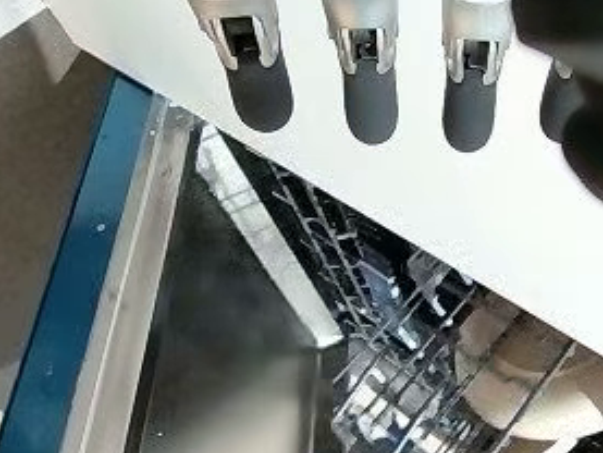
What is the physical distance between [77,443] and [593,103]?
0.416 meters

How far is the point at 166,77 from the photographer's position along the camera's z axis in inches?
21.05

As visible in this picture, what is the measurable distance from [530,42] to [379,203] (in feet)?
1.057

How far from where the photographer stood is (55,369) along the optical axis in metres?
0.449

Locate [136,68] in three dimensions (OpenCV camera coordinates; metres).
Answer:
(-0.125, -0.121, 0.569)

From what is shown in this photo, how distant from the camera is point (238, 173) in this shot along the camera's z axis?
67.4 centimetres

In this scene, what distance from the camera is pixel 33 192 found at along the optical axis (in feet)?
2.594

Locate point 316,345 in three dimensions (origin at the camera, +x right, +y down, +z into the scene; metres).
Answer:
(0.020, 0.157, 0.886)

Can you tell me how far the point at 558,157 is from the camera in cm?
25.0

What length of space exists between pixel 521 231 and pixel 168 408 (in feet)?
1.104

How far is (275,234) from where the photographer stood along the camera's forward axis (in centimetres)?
73.7

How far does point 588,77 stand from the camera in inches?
2.63

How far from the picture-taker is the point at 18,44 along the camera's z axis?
0.714 metres

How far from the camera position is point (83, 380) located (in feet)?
1.462

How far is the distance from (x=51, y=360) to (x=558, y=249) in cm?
32.3

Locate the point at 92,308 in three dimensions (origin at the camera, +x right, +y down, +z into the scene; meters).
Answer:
(-0.136, 0.056, 0.476)
